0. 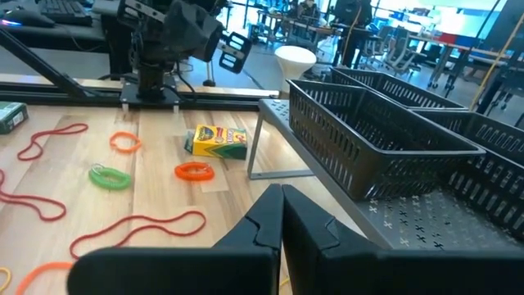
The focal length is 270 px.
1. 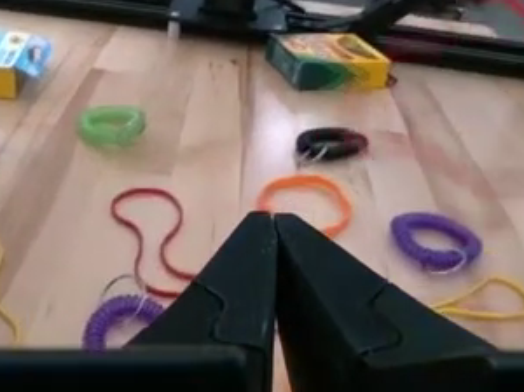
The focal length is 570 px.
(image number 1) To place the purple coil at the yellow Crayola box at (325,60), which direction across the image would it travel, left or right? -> right
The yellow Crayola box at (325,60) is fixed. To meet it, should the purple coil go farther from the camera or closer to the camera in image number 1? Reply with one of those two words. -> farther
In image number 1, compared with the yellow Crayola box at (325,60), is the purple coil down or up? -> down
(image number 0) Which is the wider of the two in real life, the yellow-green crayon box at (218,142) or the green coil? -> the yellow-green crayon box
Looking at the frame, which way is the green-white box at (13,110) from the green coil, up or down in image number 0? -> up
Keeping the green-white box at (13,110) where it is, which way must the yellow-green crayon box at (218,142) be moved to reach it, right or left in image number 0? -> left
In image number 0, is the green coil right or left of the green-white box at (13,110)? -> right
